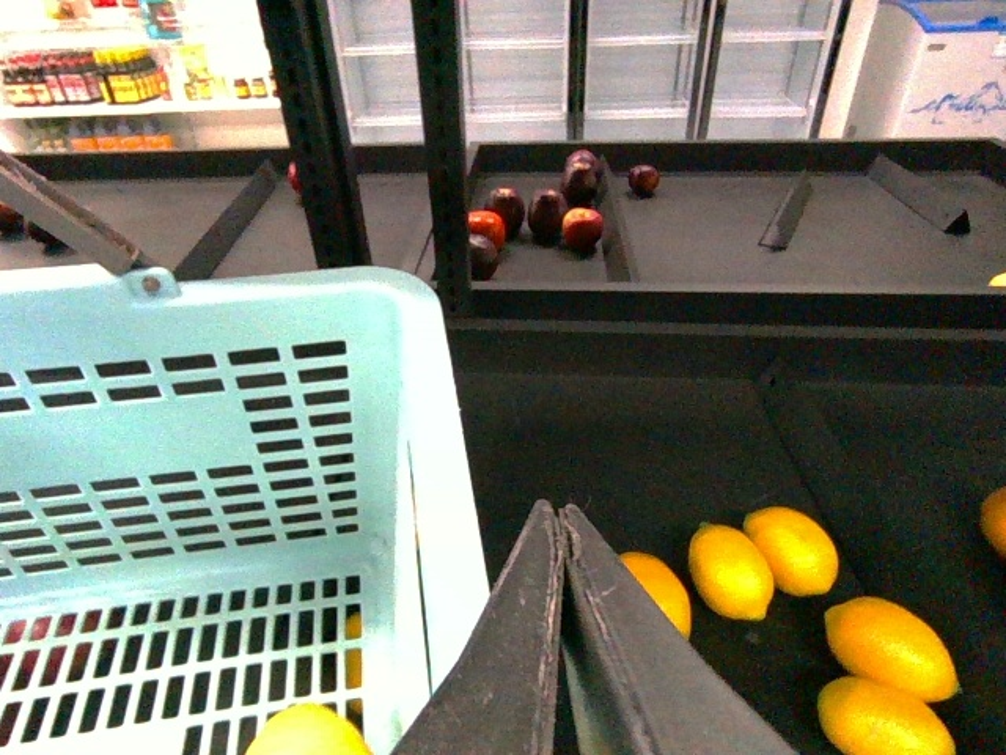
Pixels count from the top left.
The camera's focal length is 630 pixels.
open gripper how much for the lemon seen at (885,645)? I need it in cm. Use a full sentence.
A gripper closing on the lemon seen at (885,645) needs an opening of about 6.1 cm.

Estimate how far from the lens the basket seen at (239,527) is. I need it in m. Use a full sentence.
The basket seen at (239,527) is at a depth of 0.380 m.

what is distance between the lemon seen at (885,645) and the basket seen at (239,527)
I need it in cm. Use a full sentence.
In the real scene, the lemon seen at (885,645) and the basket seen at (239,527) are separated by 46.8 cm, point to point.

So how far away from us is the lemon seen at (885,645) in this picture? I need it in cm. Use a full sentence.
Along the camera's viewing axis, the lemon seen at (885,645) is 46.5 cm out.

